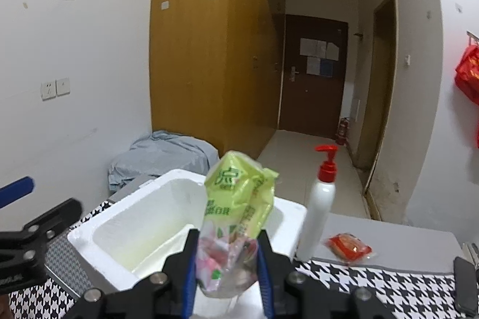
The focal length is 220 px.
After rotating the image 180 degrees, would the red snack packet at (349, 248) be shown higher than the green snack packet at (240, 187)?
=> Yes.
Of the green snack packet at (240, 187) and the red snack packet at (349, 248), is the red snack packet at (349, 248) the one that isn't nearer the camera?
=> Yes.
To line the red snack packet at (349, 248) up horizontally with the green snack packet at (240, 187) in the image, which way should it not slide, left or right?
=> Right.
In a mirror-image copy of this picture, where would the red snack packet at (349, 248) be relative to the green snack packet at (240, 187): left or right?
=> Left.
